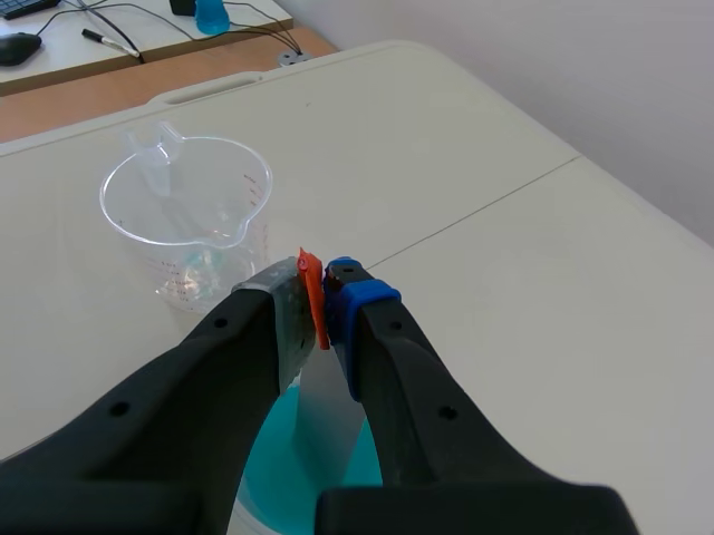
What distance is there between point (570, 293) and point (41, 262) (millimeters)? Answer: Approximately 397 mm.
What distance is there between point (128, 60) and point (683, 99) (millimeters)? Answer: Approximately 894 mm.
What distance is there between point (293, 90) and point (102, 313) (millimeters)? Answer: Approximately 295 mm.
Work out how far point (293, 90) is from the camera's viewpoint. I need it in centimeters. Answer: The camera is 46.2 cm from point (293, 90).
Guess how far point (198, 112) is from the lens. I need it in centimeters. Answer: Approximately 42.5 cm.
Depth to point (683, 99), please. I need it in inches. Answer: The camera is 18.3 in from point (683, 99).
